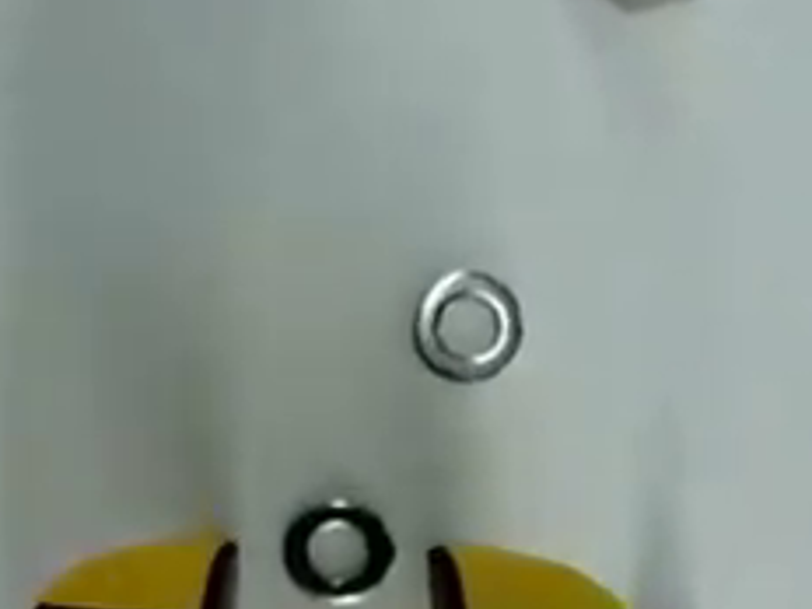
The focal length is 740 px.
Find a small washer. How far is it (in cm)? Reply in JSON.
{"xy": [467, 299], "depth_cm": 12.9}
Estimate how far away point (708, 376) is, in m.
0.125
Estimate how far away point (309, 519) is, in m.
0.124
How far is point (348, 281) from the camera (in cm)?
13.0
